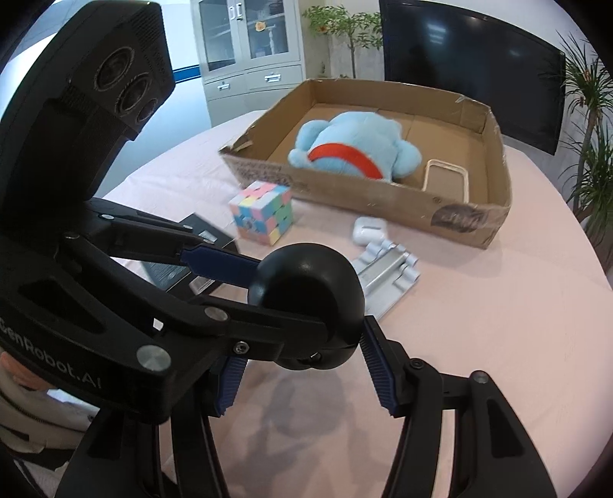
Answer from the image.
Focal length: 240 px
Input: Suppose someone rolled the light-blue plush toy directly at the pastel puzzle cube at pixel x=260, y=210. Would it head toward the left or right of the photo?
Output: left
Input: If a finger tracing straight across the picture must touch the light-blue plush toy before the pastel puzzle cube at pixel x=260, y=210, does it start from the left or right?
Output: right
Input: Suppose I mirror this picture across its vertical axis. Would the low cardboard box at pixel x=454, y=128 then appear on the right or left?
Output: left
